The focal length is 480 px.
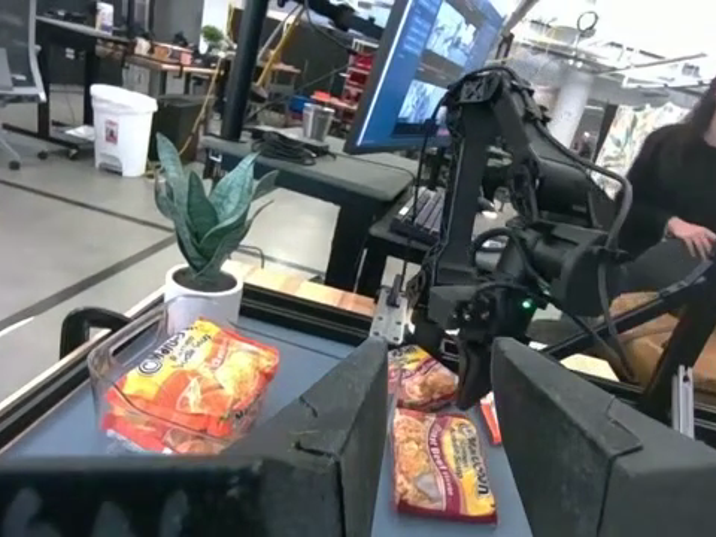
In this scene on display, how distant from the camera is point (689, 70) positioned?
13.119ft

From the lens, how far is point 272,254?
3.012 m

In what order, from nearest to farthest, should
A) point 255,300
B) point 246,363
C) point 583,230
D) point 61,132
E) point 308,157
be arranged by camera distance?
1. point 583,230
2. point 246,363
3. point 255,300
4. point 308,157
5. point 61,132

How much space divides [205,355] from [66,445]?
0.452 feet

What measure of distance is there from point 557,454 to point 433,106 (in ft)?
3.885

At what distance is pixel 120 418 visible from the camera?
1.410 ft

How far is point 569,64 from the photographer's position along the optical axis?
4207 mm

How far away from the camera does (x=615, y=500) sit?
0.055 m

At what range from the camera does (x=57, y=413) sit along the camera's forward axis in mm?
480

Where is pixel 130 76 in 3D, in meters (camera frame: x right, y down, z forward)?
(-1.881, -1.593, 4.171)

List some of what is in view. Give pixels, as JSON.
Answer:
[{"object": "person", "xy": [706, 178]}]

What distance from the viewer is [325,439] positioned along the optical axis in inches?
2.45

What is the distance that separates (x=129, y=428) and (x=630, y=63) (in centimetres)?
491.4

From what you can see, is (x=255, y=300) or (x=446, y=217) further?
(x=255, y=300)

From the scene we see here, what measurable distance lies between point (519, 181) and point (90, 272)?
239.5 centimetres

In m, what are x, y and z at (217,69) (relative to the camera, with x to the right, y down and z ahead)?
(-1.266, -1.803, 4.490)

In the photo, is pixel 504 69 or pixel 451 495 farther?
pixel 504 69

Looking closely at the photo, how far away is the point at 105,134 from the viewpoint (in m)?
3.653
